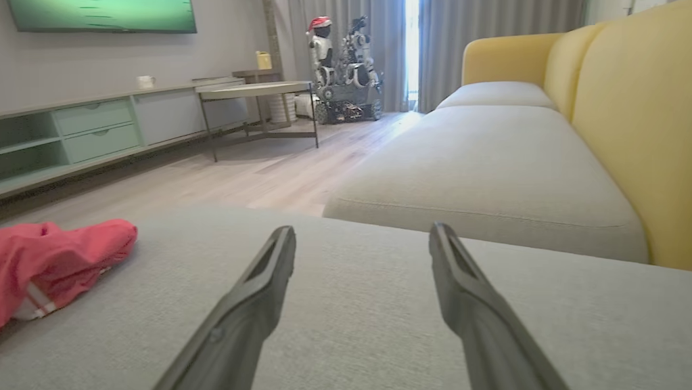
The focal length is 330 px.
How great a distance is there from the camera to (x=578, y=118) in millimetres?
1157

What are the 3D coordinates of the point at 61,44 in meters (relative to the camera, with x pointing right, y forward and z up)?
(-1.681, 1.989, 0.890)

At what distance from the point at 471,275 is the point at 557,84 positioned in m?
1.985

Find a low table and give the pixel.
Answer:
(255, 94)

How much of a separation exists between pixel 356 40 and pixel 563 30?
1.918 meters

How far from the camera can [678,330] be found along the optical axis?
8.98 inches

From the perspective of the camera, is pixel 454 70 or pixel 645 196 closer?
pixel 645 196

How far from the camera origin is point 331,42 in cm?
376.1

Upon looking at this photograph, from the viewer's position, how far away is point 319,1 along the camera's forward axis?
3.785 meters

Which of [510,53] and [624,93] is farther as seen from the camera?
[510,53]

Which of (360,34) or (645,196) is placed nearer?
(645,196)

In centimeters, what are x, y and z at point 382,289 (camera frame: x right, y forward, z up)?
(3.4, 30.3, -8.7)

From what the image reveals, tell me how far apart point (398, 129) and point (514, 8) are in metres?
1.598

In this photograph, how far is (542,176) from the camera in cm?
61.0

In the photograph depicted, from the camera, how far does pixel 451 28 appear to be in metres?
3.331

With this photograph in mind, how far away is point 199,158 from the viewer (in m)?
2.444

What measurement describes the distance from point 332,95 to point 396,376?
3433 mm

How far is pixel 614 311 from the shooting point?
25.3 cm
